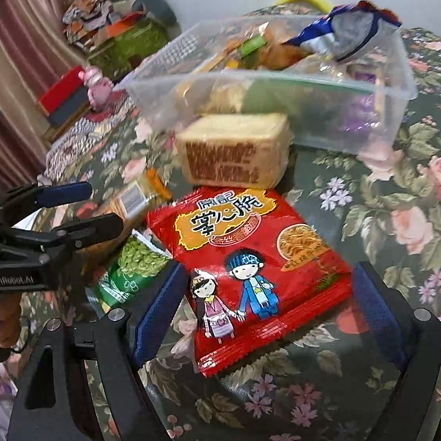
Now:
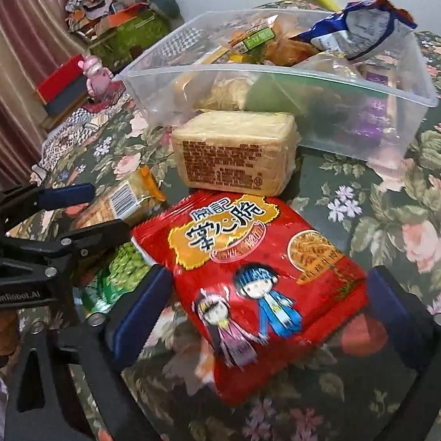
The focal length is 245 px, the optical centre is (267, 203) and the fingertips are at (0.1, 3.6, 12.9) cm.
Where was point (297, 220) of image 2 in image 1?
[290, 214]
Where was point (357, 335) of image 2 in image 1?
[352, 315]
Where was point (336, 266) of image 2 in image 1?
[319, 258]
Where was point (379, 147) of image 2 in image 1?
[368, 140]
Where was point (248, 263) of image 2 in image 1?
[241, 248]
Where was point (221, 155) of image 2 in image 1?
[220, 154]
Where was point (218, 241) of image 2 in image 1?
[217, 227]
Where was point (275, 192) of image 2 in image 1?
[270, 185]
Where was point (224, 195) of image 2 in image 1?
[228, 189]
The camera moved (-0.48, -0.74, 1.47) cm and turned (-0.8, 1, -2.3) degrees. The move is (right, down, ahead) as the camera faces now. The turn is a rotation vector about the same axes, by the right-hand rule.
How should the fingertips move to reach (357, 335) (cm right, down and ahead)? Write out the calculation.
In image 1: (352, 315)
Lens distortion: too large to triangulate
Depth ~ 11.3 cm
Right of the camera ~ 4.9 cm
Down from the camera ~ 7.2 cm
From the fingertips = (right, down, depth) - fingertips = (4.9, 7.2, 11.3) - (0.1, 3.6, 12.9) = (4.8, 3.6, -1.6) cm
Is that point where the fingertips would close? no
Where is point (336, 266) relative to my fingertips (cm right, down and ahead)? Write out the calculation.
In image 1: (319, 258)
Lens distortion: too large to triangulate
Depth ~ 11.0 cm
Right of the camera ~ 3.3 cm
Down from the camera ~ 3.0 cm
From the fingertips = (right, down, depth) - fingertips = (3.3, 3.0, 11.0) - (0.1, 3.6, 12.9) = (3.2, -0.6, -1.9) cm
Is that point where the fingertips would close? maybe
